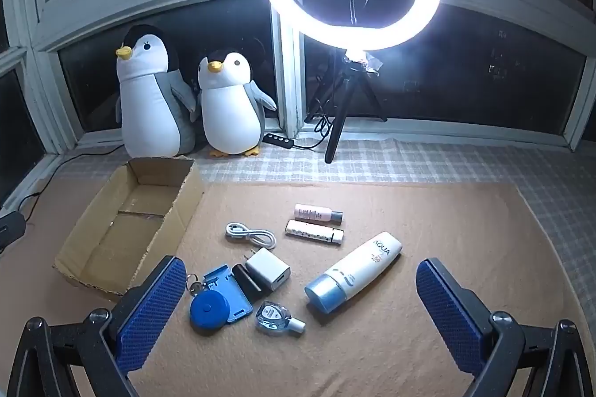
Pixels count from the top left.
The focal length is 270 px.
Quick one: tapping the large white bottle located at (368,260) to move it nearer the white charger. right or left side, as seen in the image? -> Right
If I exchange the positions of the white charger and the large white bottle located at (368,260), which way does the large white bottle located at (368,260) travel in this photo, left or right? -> Left
